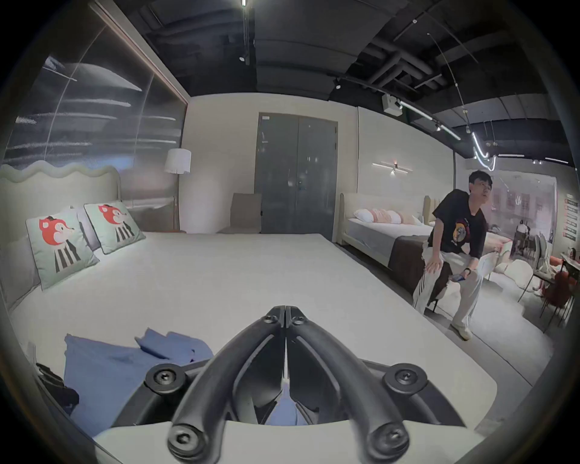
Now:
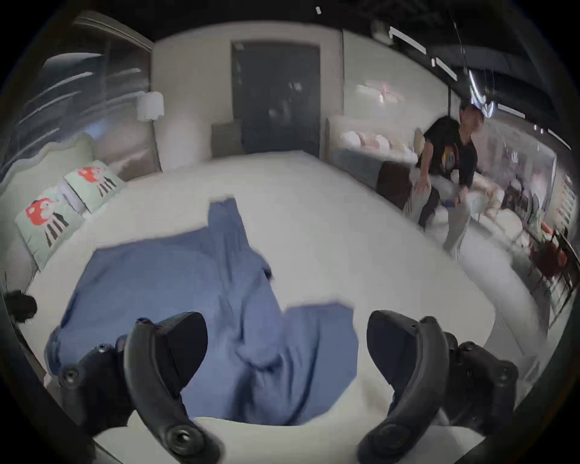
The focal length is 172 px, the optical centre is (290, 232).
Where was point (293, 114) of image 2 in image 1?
[310, 189]
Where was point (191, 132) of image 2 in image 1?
[213, 194]
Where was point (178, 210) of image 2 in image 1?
[199, 296]
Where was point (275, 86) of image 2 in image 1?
[295, 159]
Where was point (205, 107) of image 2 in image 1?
[228, 172]
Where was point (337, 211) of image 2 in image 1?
[358, 319]
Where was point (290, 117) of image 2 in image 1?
[307, 192]
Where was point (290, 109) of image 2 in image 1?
[307, 183]
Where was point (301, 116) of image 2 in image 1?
[317, 191]
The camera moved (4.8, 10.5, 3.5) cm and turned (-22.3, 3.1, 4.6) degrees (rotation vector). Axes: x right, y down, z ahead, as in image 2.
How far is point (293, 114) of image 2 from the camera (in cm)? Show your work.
Match in image 1: (310, 189)
Lens distortion: too large to triangulate
Depth ≈ 239.1 cm
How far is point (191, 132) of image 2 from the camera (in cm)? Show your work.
Match in image 1: (213, 194)
Lens distortion: too large to triangulate
Depth ≈ 211.6 cm
